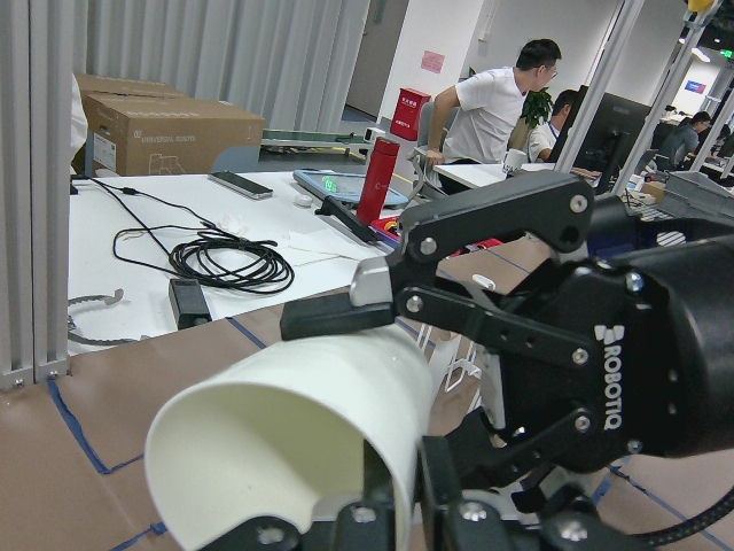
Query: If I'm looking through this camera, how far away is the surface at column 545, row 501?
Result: Approximately 0.207 m
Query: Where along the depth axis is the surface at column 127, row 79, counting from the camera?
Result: Approximately 3.317 m
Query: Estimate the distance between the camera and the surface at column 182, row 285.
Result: Approximately 0.854 m
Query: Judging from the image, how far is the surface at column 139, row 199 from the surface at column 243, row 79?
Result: Approximately 3.142 m
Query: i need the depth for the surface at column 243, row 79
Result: Approximately 3.987 m
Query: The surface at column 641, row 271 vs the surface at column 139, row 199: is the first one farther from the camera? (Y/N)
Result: N
